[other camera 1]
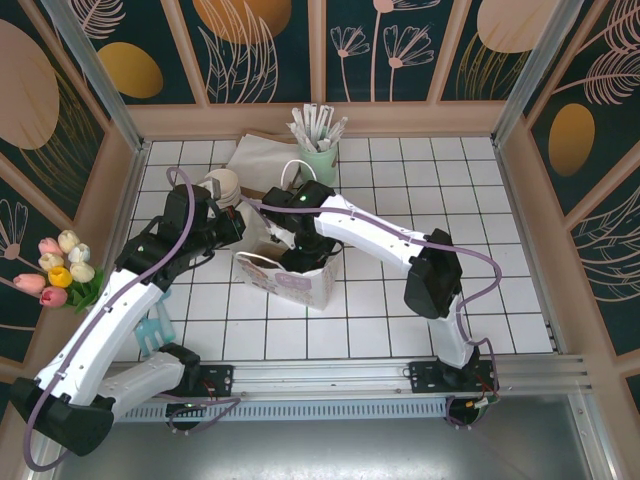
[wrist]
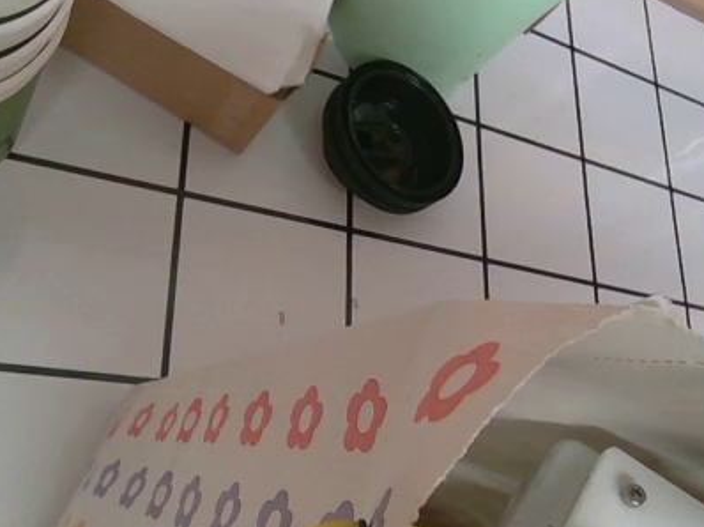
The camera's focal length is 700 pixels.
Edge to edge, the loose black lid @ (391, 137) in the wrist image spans 89 mm.
